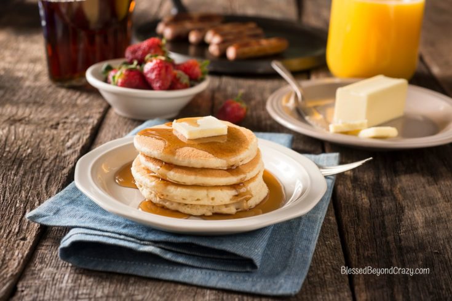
Q: Would you say the bowl of strawberries at pixel <147, 82> or the pancake at pixel <195, 191> is farther from the camera?
A: The bowl of strawberries, it's more distant.
Q: Depth to the white plate at pixel <130, 199>, please.
A: Roughly 73.3cm.
Q: Which is the closer of the two, the surface at <86, 206> or the white bowl at pixel <141, 97>?
A: The nearer one is the surface at <86, 206>.
Q: Depth reading at the stick of butter at pixel <371, 101>?
A: Approximately 92.4cm.
Q: What's the camera depth reading for the folded denim napkin at pixel <184, 252>?
A: Close to 67.8cm.
